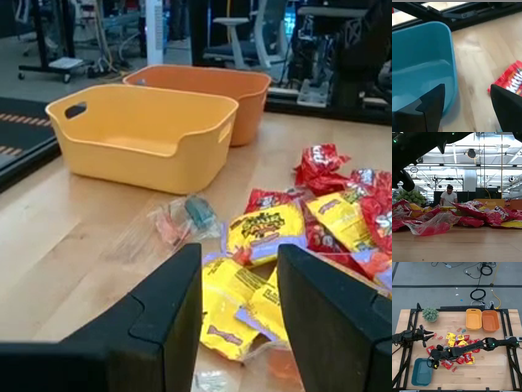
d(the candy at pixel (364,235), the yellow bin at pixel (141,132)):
0.34 m
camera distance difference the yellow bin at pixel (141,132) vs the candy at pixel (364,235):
0.24 m
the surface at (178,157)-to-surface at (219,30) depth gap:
2.92 m
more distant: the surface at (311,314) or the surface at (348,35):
The surface at (348,35)
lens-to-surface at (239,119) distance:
0.54 m
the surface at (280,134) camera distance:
0.62 m
